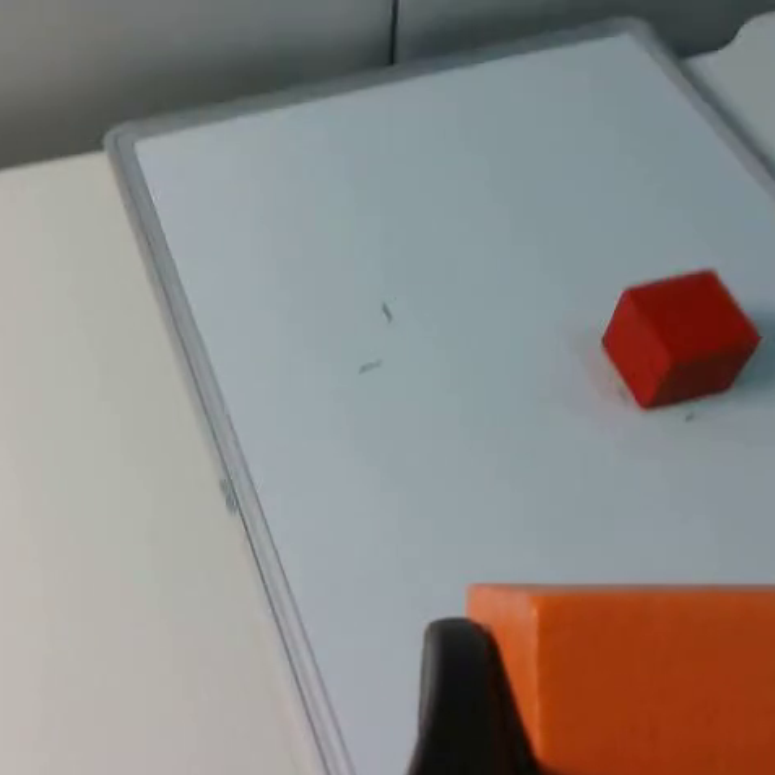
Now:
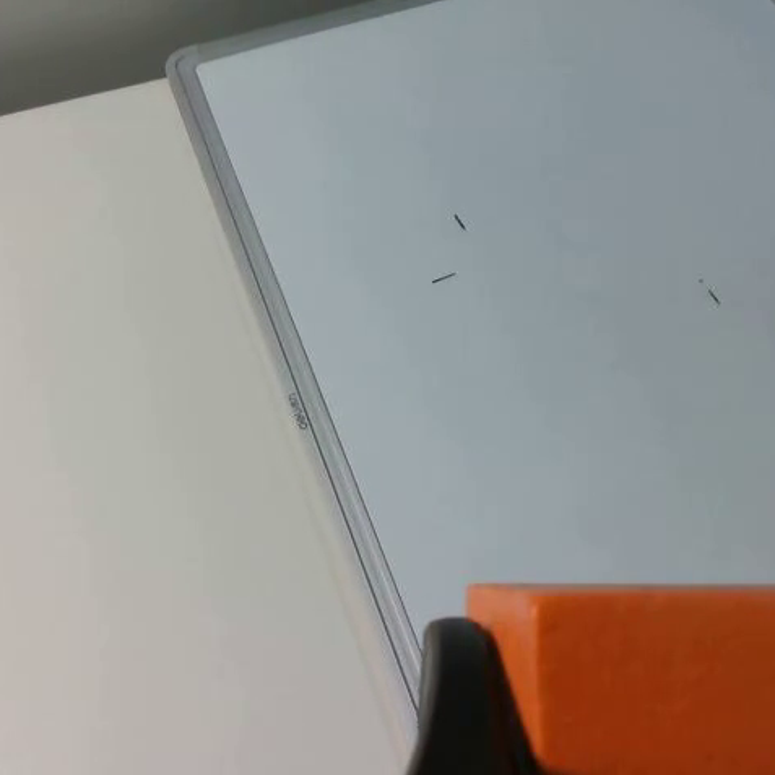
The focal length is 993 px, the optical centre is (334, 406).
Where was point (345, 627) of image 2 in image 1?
[268, 716]
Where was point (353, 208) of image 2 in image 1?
[285, 291]
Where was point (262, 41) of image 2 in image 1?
[199, 117]
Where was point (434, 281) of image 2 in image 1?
[361, 367]
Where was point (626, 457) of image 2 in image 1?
[536, 546]
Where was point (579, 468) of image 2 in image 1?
[492, 557]
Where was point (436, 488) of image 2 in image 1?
[358, 576]
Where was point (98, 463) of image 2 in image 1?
[31, 548]
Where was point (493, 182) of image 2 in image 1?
[418, 269]
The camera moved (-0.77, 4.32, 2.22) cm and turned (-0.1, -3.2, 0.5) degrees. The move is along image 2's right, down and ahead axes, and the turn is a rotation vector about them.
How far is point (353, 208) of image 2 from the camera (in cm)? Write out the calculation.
In image 1: (285, 291)
Lens distortion: small
Without the rotation = (285, 291) rotated by (0.1, 3.2, -0.5) degrees = (339, 290)
Disparity in y = 290 - 208 = 82 px
Pixels from centre = 290 - 406 = -116 px
Depth = (focal length · move down - pixels from centre · move ahead) / disparity = (993 · 4.32 - (-116) · 2.22) / 82 = (4289.76 - (-257.52)) / 82 = 4547.28 / 82 = 55.5 cm
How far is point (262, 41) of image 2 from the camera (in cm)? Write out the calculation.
In image 1: (199, 117)
Lens distortion: small
Without the rotation = (199, 117) rotated by (0.1, 3.2, -0.5) degrees = (253, 118)
Disparity in y = 118 - 41 = 77 px
Pixels from centre = 118 - 406 = -288 px
Depth = (focal length · move down - pixels from centre · move ahead) / disparity = (993 · 4.32 - (-288) · 2.22) / 77 = (4289.76 - (-639.36)) / 77 = 4929.12 / 77 = 64.0 cm
